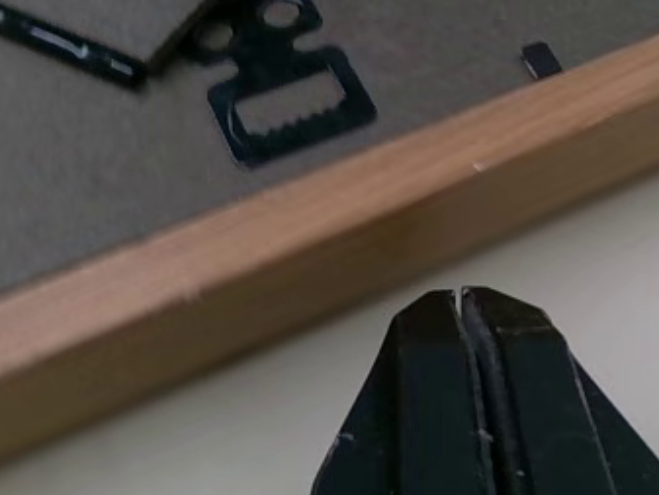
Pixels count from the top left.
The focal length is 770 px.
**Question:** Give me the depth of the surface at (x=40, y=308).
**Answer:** 10.0 cm.

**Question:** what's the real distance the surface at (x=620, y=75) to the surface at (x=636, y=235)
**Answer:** 3.1 cm.

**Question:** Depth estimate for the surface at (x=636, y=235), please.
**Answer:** 13.4 cm.

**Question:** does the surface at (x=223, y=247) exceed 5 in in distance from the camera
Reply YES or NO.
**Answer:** NO.

